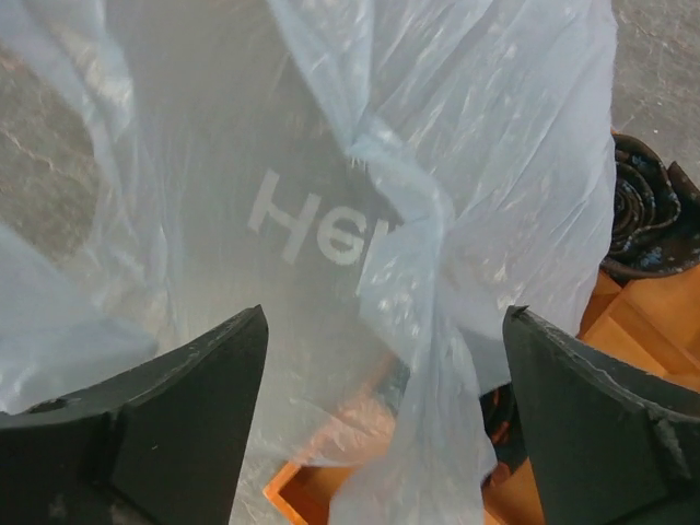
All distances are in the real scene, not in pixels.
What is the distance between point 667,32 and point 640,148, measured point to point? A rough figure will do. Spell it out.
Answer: seven inches
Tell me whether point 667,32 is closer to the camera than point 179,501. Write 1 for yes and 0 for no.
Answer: 0
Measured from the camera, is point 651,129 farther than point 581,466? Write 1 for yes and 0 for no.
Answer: 1
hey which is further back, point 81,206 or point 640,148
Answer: point 81,206
